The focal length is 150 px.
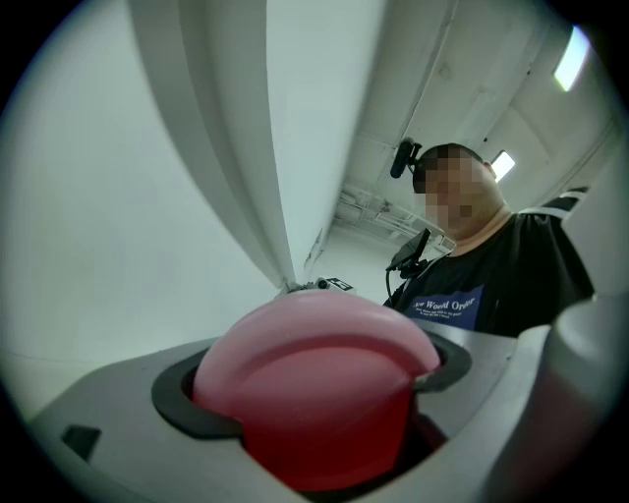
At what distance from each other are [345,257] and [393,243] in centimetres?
116.4

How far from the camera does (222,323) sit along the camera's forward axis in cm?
71.1

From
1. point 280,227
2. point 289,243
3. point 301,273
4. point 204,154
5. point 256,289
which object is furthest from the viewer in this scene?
point 301,273

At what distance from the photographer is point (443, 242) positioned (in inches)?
78.39

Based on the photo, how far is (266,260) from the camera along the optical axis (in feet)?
3.474

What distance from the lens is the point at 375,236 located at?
116.25 inches

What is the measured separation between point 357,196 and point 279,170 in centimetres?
210.4

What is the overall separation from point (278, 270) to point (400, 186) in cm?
211.4

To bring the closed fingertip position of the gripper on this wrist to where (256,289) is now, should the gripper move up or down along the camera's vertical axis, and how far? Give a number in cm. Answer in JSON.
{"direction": "down", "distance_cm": 23.6}

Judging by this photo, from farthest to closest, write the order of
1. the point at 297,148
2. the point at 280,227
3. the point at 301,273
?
the point at 301,273 → the point at 280,227 → the point at 297,148

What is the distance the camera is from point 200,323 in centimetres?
52.4

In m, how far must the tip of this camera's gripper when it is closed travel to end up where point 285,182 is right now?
0.473

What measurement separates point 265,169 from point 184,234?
30.7 centimetres

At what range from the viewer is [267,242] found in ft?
3.046

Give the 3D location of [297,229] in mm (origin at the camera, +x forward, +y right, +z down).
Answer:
(861, -112, -124)

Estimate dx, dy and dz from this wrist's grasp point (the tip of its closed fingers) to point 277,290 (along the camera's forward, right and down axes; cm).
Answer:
(153.3, -45.2, 40.5)

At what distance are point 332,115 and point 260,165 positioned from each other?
48.9cm

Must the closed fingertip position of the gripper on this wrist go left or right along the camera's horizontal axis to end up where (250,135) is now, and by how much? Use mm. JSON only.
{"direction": "left", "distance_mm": 180}

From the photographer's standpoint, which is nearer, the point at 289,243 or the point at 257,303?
the point at 289,243

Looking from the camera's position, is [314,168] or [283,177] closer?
[283,177]

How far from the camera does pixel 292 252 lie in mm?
964

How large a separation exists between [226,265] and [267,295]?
0.851 m

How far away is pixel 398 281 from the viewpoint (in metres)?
2.612

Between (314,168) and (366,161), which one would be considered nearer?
(314,168)

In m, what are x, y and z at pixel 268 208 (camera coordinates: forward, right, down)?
(0.582, -0.195, -0.171)

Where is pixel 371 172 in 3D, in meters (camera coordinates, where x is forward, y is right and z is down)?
(1.838, 0.749, -1.074)

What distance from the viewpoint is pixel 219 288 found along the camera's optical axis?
0.604 metres
